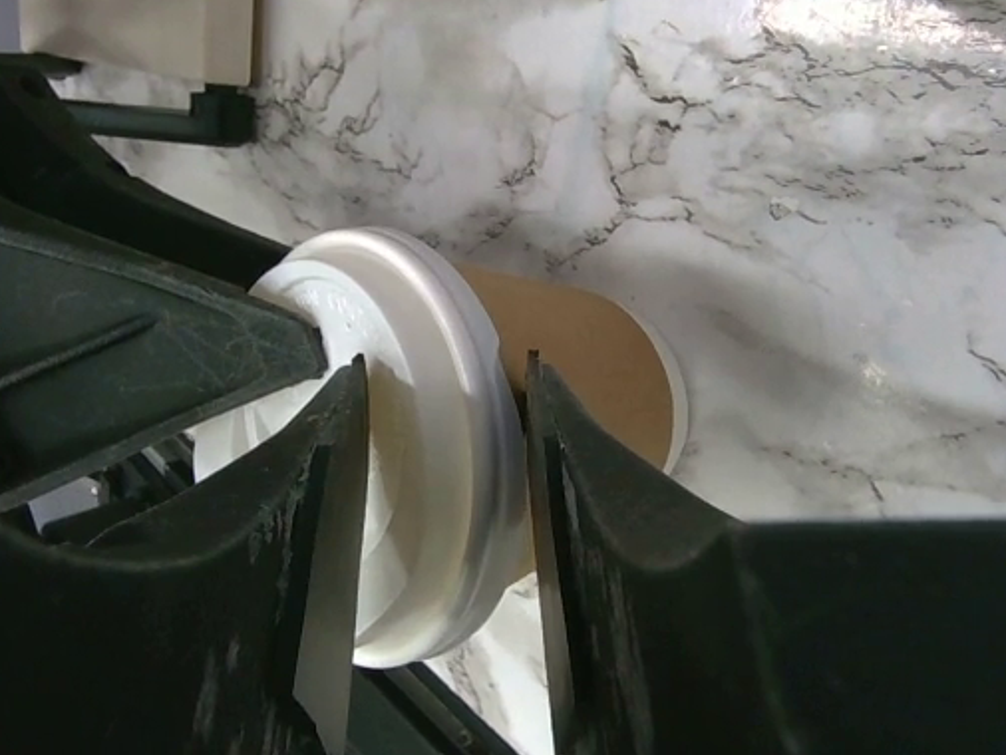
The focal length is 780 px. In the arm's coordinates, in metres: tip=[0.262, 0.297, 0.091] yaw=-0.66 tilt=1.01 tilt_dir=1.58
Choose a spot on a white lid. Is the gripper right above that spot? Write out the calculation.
White lid: at (384, 299)
Going straight down, the gripper lands at: (570, 355)
Error right in the picture ≈ -0.006 m
Error up in the picture ≈ 0.018 m
Picture right, in the arm's axes = (cos(yaw), sin(yaw)) = (cos(-0.66), sin(-0.66)) = (0.790, -0.613)
Picture up, in the arm's axes = (-sin(yaw), cos(yaw)) = (0.613, 0.790)
Move = error right × picture right + error up × picture up = -0.006 × (0.790, -0.613) + 0.018 × (0.613, 0.790) = (0.006, 0.018) m
Target = tip + move = (0.262, 0.297) + (0.006, 0.018) = (0.268, 0.315) m
Distance to move = √(0.006² + 0.018²) = 0.019 m
Lined up (within 0.02 m)? 0.019 < 0.02, so yes
